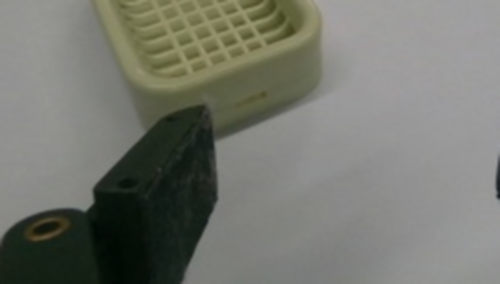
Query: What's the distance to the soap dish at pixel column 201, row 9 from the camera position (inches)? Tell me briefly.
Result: It's 8.0 inches away.
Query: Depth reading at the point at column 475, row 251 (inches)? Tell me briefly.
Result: 5.9 inches.
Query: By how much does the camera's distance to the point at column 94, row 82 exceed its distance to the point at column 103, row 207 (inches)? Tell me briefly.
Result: Estimated 5.3 inches.
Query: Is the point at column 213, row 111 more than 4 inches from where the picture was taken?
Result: Yes
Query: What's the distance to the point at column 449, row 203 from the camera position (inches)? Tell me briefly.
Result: Roughly 6.4 inches from the viewpoint.
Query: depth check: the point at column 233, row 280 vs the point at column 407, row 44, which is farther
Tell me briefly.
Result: the point at column 407, row 44
